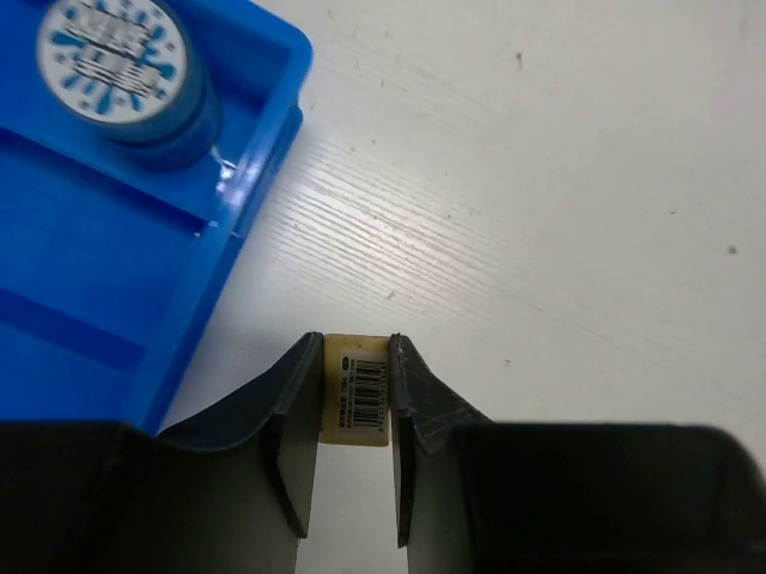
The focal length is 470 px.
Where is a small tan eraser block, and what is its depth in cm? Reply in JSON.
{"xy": [356, 392], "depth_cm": 13.9}
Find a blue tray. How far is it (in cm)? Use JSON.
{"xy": [198, 293], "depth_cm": 20.1}
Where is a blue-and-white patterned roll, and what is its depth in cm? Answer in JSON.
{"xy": [114, 61], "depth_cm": 20.2}
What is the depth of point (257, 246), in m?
0.286
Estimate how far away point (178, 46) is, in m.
0.206
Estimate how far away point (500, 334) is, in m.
0.311
